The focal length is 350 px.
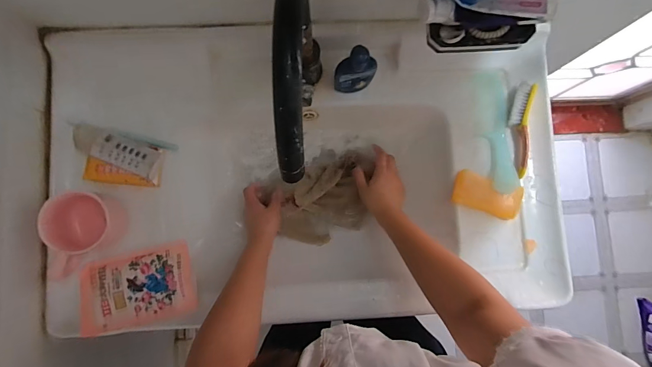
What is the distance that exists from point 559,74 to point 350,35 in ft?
3.292

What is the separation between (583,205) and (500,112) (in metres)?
1.198

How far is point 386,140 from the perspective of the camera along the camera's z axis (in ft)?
2.142

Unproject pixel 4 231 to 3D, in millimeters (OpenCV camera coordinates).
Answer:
(-426, 63, 460)

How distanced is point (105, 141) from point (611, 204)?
180.7 centimetres

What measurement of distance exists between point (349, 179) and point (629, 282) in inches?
59.58

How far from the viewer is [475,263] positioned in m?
0.570

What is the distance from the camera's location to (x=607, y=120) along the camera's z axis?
1511 mm

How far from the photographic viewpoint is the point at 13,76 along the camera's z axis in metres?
0.488

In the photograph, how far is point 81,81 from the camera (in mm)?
543

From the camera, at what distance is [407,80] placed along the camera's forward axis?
602 mm

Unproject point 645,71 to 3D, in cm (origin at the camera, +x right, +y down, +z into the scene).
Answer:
(116.4, -40.8, 126.3)

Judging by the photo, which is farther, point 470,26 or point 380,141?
point 380,141

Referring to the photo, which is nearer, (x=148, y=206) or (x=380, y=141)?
(x=148, y=206)

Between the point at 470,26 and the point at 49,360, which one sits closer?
the point at 470,26

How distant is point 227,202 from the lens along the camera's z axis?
1.981ft

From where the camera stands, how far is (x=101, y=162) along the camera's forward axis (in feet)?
1.751

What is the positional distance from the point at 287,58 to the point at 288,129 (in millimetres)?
51

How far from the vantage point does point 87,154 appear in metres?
0.534

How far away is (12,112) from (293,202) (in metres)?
0.427

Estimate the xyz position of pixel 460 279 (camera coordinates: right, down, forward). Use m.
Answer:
(0.164, 0.117, 0.422)
